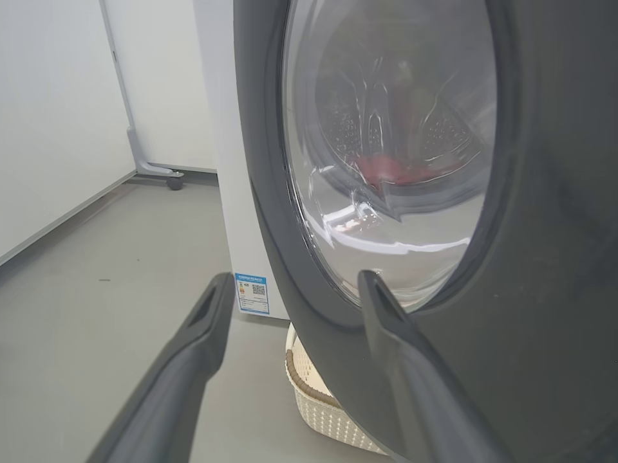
Distance, pixel (35, 307) to pixel (154, 25)? (in centimeters) No need to be exact. Format: JSON
=> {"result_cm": 82}
Is pixel (35, 307) more remote from the camera than pixel (82, 60)? Format: JSON
=> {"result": false}
What distance separates pixel (37, 397) from the camera? (in centimeters) No need to be exact. Format: JSON
=> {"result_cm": 42}
Distance of pixel (69, 137) from the lens? (in centimeters) No need to be exact. Format: JSON
=> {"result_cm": 85}
farther from camera: pixel (154, 25) than pixel (156, 114)? Format: JSON
=> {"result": false}
What's the distance to pixel (102, 178) from the camera position? (in centimeters) No need to be exact. Format: JSON
=> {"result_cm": 99}
Distance between pixel (102, 178) and pixel (156, 114) please
(in centimeters) No need to be exact. Format: JSON
=> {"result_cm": 28}
